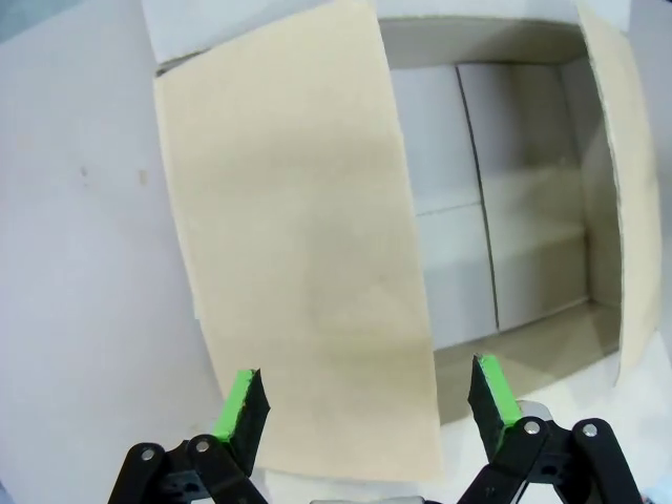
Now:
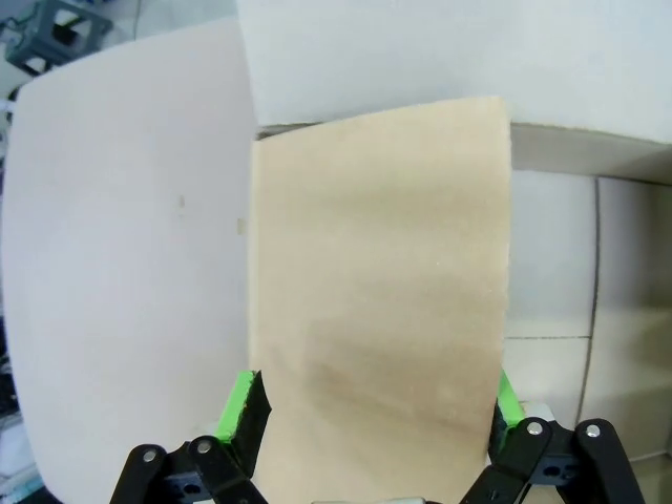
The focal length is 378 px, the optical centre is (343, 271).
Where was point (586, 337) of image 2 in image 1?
[478, 203]
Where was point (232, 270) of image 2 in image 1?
[146, 220]
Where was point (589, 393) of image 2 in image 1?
[496, 255]
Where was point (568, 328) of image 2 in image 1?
[461, 197]
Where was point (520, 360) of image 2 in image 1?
[425, 235]
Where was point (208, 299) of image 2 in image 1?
[129, 256]
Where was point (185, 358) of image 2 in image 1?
[121, 322]
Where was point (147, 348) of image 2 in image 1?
[82, 326]
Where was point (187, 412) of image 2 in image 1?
[137, 377]
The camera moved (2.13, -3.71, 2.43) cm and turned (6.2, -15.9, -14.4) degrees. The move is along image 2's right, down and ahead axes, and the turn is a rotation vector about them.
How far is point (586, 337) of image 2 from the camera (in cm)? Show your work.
Match in image 1: (478, 203)
Lens distortion: too large to triangulate
Depth ≈ 25.7 cm
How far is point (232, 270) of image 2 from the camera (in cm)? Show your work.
Match in image 1: (146, 220)
Lens distortion: too large to triangulate
Depth ≈ 29.7 cm
